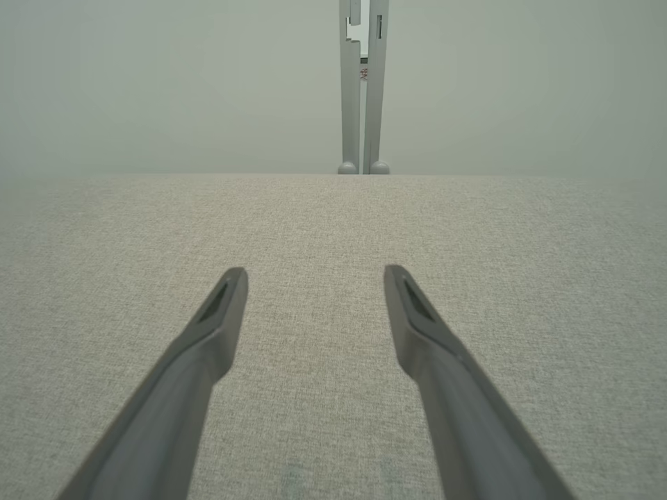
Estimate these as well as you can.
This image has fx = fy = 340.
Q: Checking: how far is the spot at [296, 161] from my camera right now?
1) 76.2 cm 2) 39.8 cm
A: 1
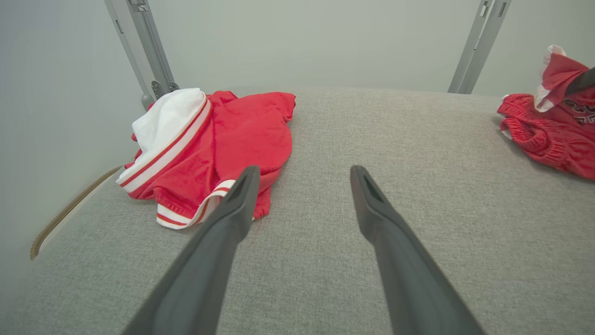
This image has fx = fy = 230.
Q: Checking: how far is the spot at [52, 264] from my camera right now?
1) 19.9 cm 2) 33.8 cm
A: 1
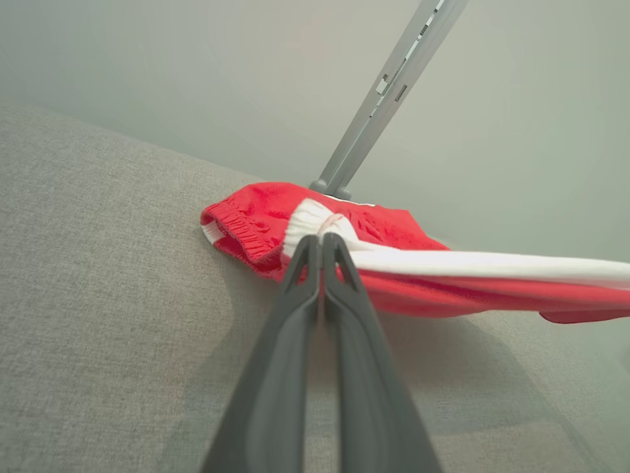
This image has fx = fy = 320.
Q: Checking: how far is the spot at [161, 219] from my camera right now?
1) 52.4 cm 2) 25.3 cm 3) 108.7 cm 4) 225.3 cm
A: 2
